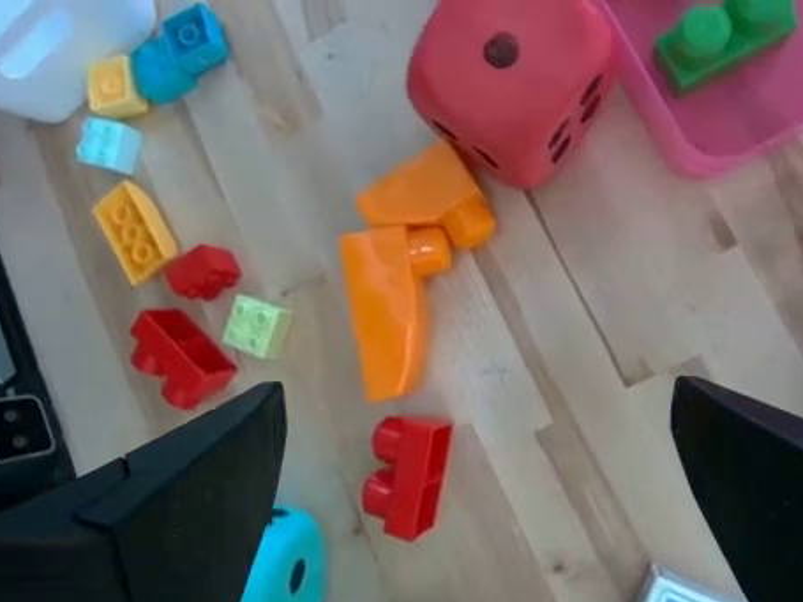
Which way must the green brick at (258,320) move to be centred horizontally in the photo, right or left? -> Right.
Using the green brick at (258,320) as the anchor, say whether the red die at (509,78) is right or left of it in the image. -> Right.
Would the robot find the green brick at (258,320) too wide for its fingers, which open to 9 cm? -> No.
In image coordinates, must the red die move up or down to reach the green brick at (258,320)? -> Down.
